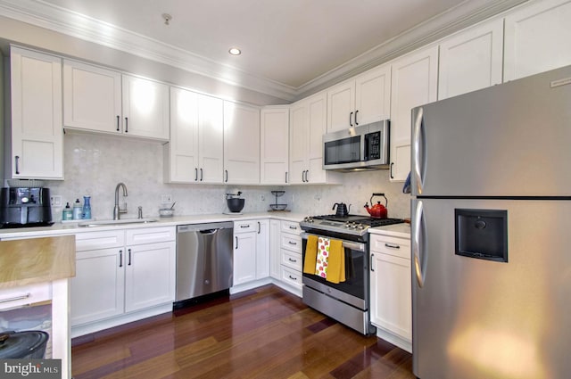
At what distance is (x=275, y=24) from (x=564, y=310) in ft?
9.04

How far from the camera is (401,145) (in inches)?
90.6

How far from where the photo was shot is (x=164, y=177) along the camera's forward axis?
10.4 feet

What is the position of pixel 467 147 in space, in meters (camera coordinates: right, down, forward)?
(0.99, -0.23, 1.41)

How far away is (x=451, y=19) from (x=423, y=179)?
166cm

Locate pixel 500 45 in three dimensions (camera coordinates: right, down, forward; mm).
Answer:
(1459, -979, 1749)

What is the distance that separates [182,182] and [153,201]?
1.47 feet

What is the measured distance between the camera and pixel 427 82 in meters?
2.13

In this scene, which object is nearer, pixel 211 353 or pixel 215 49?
pixel 211 353

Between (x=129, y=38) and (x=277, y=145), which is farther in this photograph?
(x=277, y=145)

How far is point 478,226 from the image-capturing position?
4.55 ft

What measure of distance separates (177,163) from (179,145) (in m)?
0.21

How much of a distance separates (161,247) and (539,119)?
2.95m

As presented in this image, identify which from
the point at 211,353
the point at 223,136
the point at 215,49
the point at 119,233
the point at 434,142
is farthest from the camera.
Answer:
the point at 223,136

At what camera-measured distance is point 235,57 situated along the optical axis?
9.75 ft

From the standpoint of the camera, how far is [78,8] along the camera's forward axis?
2.17 meters

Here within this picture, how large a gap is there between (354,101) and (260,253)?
2.15 metres

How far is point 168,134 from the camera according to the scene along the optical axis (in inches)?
116

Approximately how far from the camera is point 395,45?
8.68 ft

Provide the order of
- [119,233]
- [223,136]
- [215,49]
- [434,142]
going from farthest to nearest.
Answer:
[223,136], [215,49], [119,233], [434,142]

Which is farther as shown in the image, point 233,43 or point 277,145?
point 277,145

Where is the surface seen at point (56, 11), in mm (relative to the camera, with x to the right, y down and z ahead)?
(-1919, -1496, 2166)

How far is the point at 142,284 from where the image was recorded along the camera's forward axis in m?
2.50
